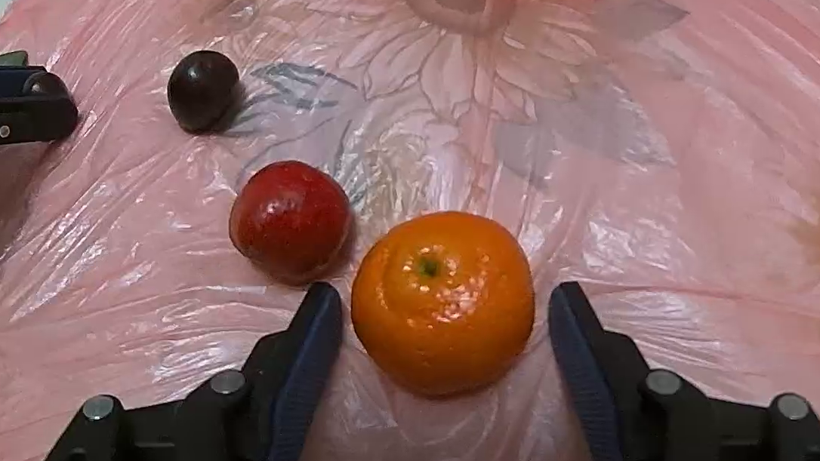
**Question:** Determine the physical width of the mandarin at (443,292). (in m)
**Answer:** Probably around 0.041 meters.

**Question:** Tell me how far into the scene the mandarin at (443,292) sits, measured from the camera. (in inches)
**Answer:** Approximately 3.7 inches.

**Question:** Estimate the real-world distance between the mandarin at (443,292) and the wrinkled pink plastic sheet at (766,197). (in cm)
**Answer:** Straight line: 12.1 centimeters.

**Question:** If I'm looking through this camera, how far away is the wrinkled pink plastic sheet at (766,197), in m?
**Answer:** 0.135 meters, roughly.

